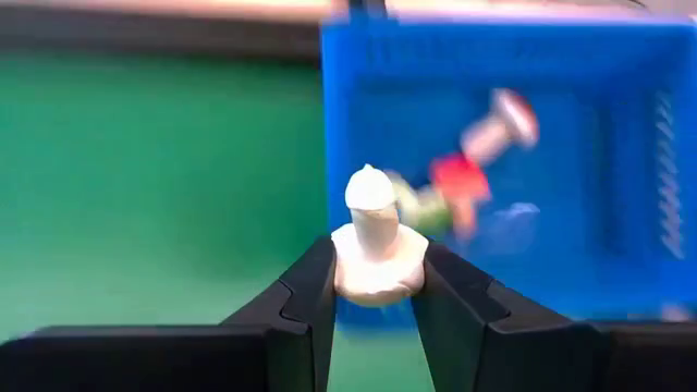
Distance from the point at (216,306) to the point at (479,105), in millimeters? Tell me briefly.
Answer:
The point at (216,306) lies at a distance from the point at (479,105) of about 168 mm.
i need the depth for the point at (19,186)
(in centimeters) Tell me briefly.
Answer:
Along the camera's viewing axis, the point at (19,186) is 16.9 cm out.
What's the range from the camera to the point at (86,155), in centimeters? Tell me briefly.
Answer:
The distance from the camera to the point at (86,155) is 17.3 cm.
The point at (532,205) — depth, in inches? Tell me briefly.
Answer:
The range from the camera to the point at (532,205) is 7.3 in.
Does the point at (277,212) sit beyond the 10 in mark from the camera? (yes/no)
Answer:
No.
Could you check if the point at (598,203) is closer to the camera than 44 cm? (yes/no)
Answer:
Yes.
